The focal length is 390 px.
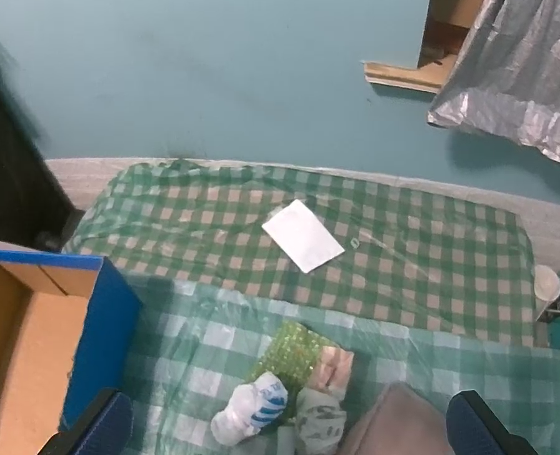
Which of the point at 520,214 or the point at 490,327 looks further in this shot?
the point at 520,214

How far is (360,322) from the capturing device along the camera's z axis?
1.443ft

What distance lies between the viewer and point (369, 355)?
415mm

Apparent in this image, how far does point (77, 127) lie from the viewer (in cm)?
98.7

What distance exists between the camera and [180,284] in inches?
19.09

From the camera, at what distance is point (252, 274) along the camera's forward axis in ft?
2.867

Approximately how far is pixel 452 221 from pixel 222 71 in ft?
2.132

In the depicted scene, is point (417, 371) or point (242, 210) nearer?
point (417, 371)

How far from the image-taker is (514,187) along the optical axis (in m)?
0.864

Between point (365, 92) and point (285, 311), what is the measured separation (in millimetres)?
532

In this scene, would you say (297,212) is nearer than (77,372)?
No

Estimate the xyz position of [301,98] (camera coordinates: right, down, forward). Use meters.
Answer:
(0.046, -0.286, 0.818)

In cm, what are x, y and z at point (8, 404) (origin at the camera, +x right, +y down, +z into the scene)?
(-37.4, 22.2, 38.7)

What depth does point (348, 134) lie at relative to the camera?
2.865ft

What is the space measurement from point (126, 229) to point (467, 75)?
86.9 cm

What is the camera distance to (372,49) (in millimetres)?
684

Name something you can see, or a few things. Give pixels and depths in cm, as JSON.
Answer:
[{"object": "white card", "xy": [302, 235], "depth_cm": 90.6}, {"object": "checked table", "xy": [430, 268], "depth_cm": 85.1}, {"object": "patterned pale sock ball", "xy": [320, 423], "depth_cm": 32.8}]

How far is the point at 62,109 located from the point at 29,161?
25.3 cm
